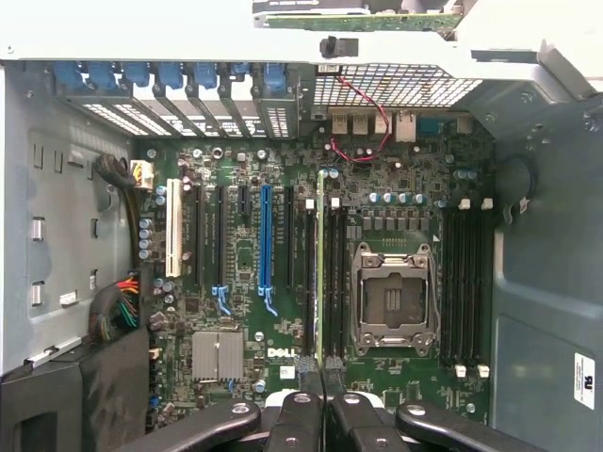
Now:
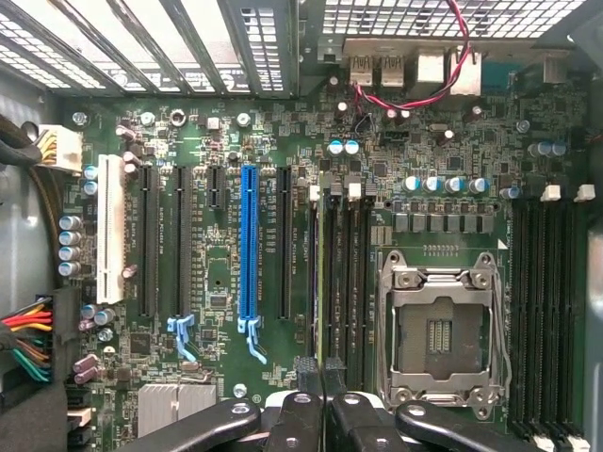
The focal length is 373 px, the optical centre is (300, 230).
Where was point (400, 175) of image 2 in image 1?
[367, 192]
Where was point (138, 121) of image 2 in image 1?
[190, 155]
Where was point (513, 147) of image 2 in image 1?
[443, 172]
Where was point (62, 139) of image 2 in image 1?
[144, 169]
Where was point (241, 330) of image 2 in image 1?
[261, 294]
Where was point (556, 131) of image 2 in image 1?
[472, 161]
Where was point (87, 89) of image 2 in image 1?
[158, 135]
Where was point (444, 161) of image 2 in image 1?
[396, 182]
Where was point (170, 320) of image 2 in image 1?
[213, 288]
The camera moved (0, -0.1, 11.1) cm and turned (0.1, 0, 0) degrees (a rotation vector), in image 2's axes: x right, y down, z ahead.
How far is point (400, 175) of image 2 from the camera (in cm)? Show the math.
Same point in image 1: (367, 192)
Lens distortion: small
With the camera's turn undone = (367, 192) rotated by (-0.1, 0, 0) degrees = (367, 193)
Shift in x = 367 − 400 = -33 px
Pixels from centre = 367 − 300 = 67 px
Depth = (focal length × move right − pixels from centre × move ahead) / shift = (373 × 0 − 67 × 11.1) / (-33) = (0 − 743.7) / (-33) = -743.7 / (-33) = 22.5 cm
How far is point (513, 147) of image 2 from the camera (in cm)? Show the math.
Same point in image 1: (443, 172)
Lens distortion: small
With the camera's turn undone = (443, 172) rotated by (-0.1, 0, 0) degrees = (443, 173)
Shift in x = 443 − 513 = -70 px
Pixels from centre = 443 − 300 = 143 px
Depth = (focal length × move right − pixels from centre × move ahead) / shift = (373 × 0 − 143 × 11.1) / (-70) = (0 − 1587.3) / (-70) = -1587.3 / (-70) = 22.7 cm
